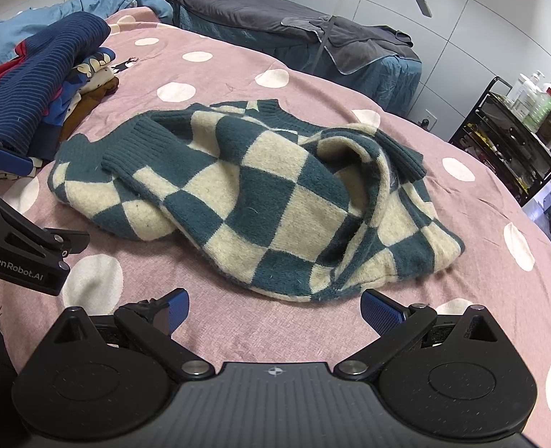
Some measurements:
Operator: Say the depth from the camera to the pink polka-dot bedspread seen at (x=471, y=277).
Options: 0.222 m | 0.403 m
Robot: 0.222 m
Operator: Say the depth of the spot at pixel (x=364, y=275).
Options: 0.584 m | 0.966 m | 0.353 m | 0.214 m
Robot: 0.214 m
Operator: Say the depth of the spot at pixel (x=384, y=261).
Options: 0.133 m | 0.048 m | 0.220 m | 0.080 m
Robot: 0.220 m
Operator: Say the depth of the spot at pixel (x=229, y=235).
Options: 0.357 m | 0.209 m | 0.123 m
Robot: 0.209 m
